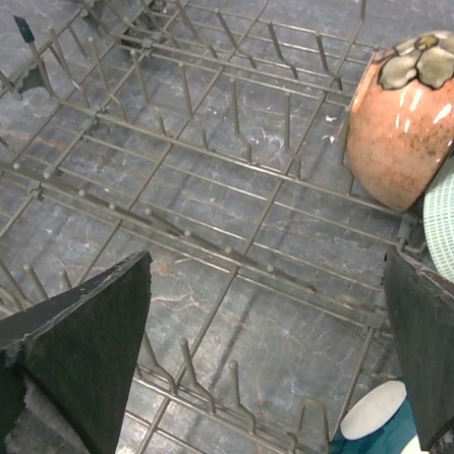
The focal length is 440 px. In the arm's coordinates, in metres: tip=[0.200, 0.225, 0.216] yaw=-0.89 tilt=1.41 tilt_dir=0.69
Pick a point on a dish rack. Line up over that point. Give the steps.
Dish rack: pixel (152, 140)
Going straight down, the gripper lands at: (300, 370)
Offset right in the picture ≈ -0.142 m
Offset up in the picture ≈ 0.225 m
Picture right, in the arm's axes = (cos(yaw), sin(yaw)) = (cos(-0.89), sin(-0.89)) = (0.629, -0.777)
Picture up, in the arm's axes = (-sin(yaw), cos(yaw)) = (0.777, 0.629)
Move = offset right × picture right + offset up × picture up = -0.142 × (0.629, -0.777) + 0.225 × (0.777, 0.629) = (0.086, 0.252) m
Goal = tip + move = (0.200, 0.225) + (0.086, 0.252) = (0.286, 0.477) m
Length of the move = √(0.086² + 0.252²) = 0.266 m
Lined up before moving (within 0.02 m)? 0.266 ≥ 0.02, so no
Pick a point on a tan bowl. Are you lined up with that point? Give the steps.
Tan bowl: pixel (418, 88)
Going straight down, the gripper lands at: (300, 370)
Offset right in the picture ≈ 0.083 m
Offset up in the picture ≈ 0.131 m
Picture right, in the arm's axes = (cos(yaw), sin(yaw)) = (cos(-0.89), sin(-0.89)) = (0.629, -0.777)
Picture up, in the arm's axes = (-sin(yaw), cos(yaw)) = (0.777, 0.629)
Move = offset right × picture right + offset up × picture up = 0.083 × (0.629, -0.777) + 0.131 × (0.777, 0.629) = (0.154, 0.018) m
Goal = tip + move = (0.200, 0.225) + (0.154, 0.018) = (0.354, 0.243) m
Length of the move = √(0.154² + 0.018²) = 0.155 m
Lined up (within 0.02 m)? 0.155 ≥ 0.02, so no
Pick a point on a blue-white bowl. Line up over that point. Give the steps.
Blue-white bowl: pixel (377, 431)
Going straight down, the gripper lands at: (300, 370)
Offset right in the picture ≈ 0.040 m
Offset up in the picture ≈ -0.047 m
Picture right, in the arm's axes = (cos(yaw), sin(yaw)) = (cos(-0.89), sin(-0.89)) = (0.629, -0.777)
Picture up, in the arm's axes = (-sin(yaw), cos(yaw)) = (0.777, 0.629)
Move = offset right × picture right + offset up × picture up = 0.040 × (0.629, -0.777) + (-0.047) × (0.777, 0.629) = (-0.011, -0.061) m
Goal = tip + move = (0.200, 0.225) + (-0.011, -0.061) = (0.189, 0.164) m
Length of the move = √((-0.011)² + (-0.061)²) = 0.062 m
Lined up before moving (within 0.02 m)? 0.062 ≥ 0.02, so no
